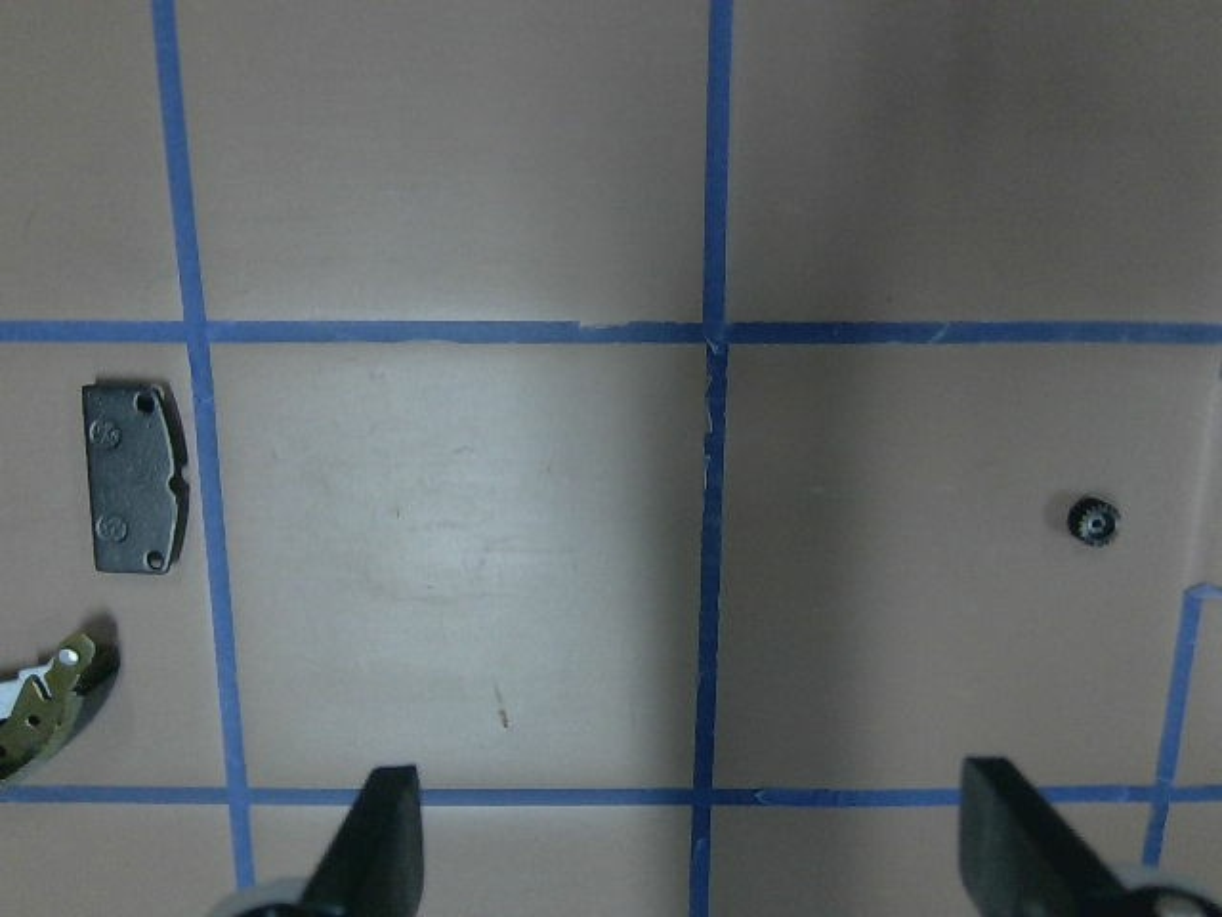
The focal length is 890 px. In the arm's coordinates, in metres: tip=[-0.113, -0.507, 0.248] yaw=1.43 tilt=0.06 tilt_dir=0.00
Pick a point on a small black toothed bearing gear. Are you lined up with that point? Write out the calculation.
Small black toothed bearing gear: at (1093, 520)
Going straight down, the gripper lands at: (640, 483)
Error right in the image ≈ 0.217 m
Error up in the image ≈ -0.023 m
Image right, in the arm's axes = (cos(yaw), sin(yaw)) = (cos(1.43), sin(1.43)) = (0.140, 0.990)
Image up, in the arm's axes = (-sin(yaw), cos(yaw)) = (-0.990, 0.140)
Move = error right * image right + error up * image up = 0.217 * (0.140, 0.990) + (-0.023) * (-0.990, 0.140) = (0.053, 0.212) m
Goal = tip + move = (-0.113, -0.507) + (0.053, 0.212) = (-0.060, -0.295) m
Distance to move = sqrt(0.053^2 + 0.212^2) = 0.219 m
Lined up (within 0.02 m)? 0.219 >= 0.02, so no
